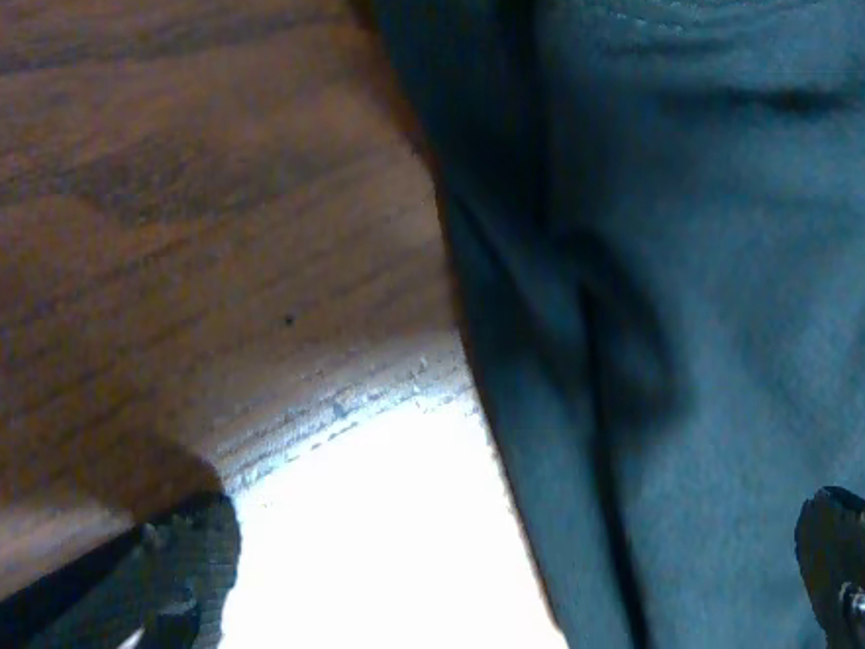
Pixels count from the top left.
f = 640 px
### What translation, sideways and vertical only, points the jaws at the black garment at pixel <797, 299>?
6.3 cm to the right and 0.8 cm up, roughly.

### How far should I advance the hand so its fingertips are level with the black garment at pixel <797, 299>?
Close to 5.9 cm.

